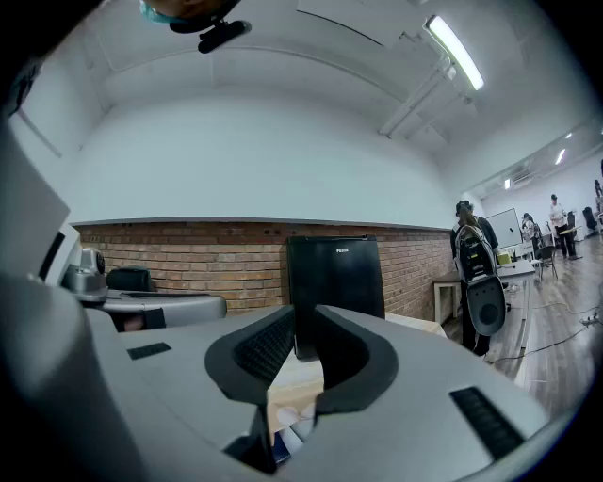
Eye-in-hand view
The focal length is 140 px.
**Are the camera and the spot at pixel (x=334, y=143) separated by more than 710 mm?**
Yes

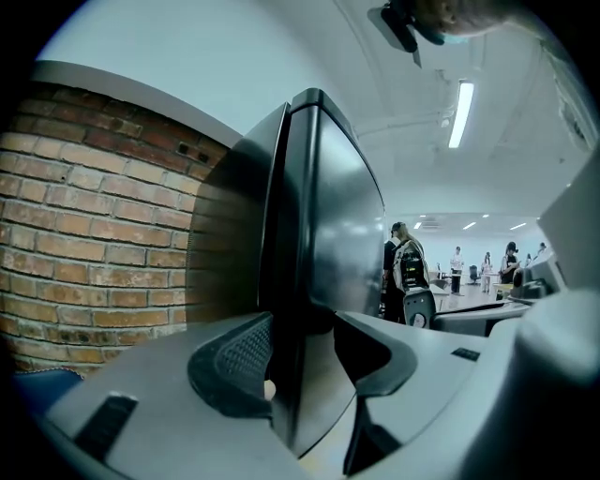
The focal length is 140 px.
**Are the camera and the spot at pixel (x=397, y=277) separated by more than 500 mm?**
Yes

